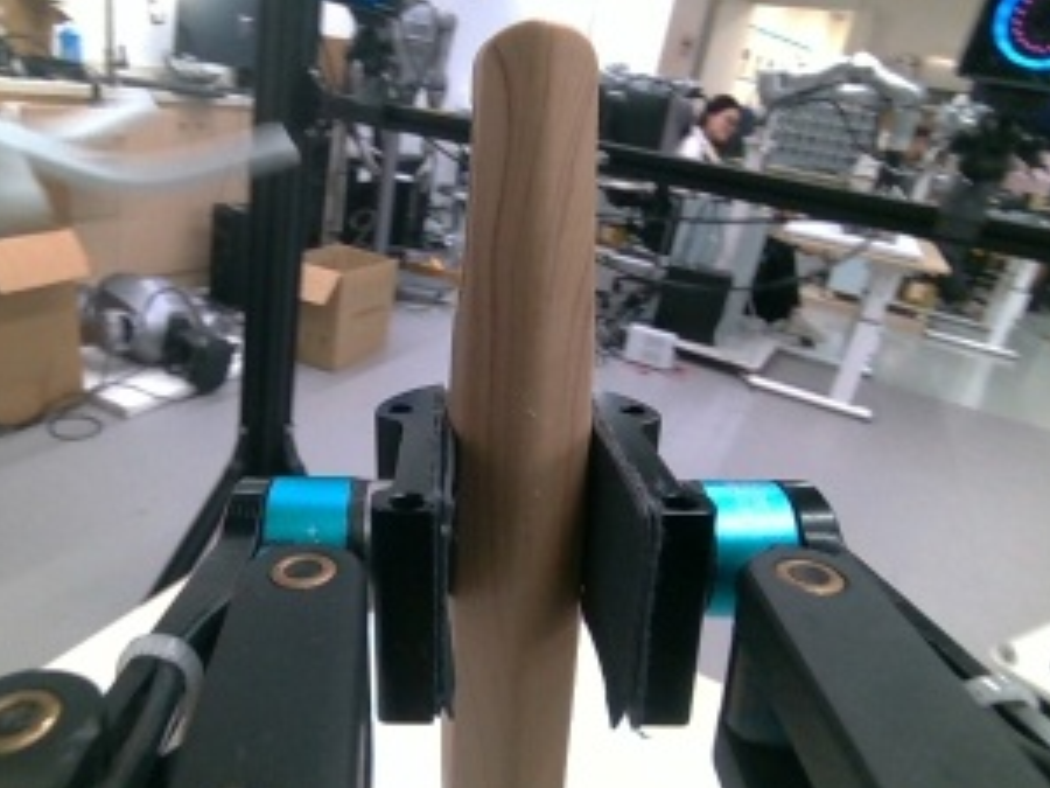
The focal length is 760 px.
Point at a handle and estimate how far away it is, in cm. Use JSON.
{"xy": [519, 432], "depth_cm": 9.2}
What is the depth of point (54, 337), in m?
2.104
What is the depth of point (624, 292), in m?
3.719
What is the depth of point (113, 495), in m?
1.834
